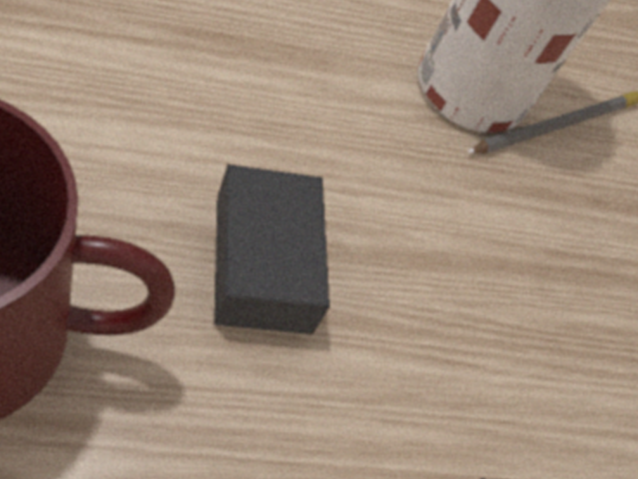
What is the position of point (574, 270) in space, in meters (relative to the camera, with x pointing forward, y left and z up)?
(0.437, -0.130, -0.016)

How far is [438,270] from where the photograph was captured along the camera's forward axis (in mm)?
412

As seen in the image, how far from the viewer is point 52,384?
32.7 centimetres

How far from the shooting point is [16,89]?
39.9cm

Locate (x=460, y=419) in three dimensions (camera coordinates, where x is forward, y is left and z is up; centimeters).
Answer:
(37.1, -6.2, -7.9)

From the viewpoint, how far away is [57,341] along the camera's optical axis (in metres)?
0.310

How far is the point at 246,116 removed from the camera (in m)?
0.430

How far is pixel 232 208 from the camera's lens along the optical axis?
0.363 meters

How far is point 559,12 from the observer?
397 millimetres

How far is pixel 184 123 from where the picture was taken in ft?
1.365

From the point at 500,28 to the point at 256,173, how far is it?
0.454 ft

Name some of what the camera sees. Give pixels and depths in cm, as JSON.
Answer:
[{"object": "pencil", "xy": [557, 123], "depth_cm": 48.1}, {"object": "box", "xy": [270, 251], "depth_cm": 35.7}]
